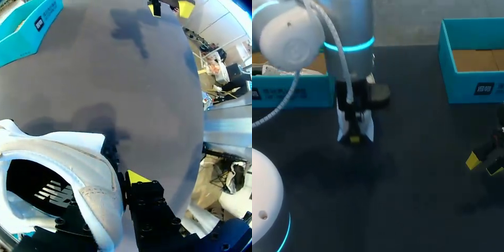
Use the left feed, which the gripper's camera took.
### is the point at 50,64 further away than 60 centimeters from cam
no

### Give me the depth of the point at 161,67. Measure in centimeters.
It's 32.4 centimeters away.

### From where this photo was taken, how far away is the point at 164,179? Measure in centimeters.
It's about 32.2 centimeters away.

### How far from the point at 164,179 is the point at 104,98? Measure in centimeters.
Estimated: 31.7 centimeters.

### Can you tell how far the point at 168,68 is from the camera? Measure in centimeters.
It's 33.1 centimeters away.

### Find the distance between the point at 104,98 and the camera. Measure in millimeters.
Approximately 283 millimeters.

